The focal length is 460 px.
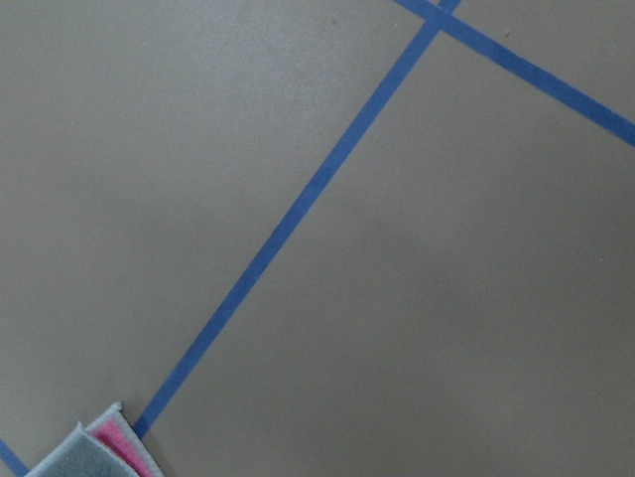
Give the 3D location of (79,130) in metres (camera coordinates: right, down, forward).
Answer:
(-0.166, -0.074, 0.319)

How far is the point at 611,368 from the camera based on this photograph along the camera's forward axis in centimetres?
23.5

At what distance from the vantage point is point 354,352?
0.266 meters

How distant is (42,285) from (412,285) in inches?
9.95

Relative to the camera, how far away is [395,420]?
0.849 ft

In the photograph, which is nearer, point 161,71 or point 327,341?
point 327,341

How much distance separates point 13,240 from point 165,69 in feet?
0.539

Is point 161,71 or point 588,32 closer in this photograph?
point 588,32

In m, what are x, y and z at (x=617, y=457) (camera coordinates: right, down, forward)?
(0.153, 0.113, 0.232)

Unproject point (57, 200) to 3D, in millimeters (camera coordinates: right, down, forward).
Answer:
(-183, -26, 320)

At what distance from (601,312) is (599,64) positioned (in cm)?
13.3

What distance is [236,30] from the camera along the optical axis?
296mm

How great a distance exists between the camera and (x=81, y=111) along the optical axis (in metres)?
0.320

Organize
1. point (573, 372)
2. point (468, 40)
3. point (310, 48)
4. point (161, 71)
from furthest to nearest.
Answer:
point (161, 71) → point (310, 48) → point (468, 40) → point (573, 372)

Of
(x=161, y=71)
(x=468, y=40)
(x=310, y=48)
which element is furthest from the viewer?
(x=161, y=71)

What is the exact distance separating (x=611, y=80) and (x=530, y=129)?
0.157 feet

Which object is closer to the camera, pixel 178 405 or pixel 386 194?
pixel 386 194

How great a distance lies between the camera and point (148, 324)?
298mm

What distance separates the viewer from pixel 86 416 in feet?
0.997

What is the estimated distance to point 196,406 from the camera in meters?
0.287

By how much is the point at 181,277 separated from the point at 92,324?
0.072 meters

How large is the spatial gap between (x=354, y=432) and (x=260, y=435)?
5.8cm

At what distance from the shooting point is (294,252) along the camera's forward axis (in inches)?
10.95
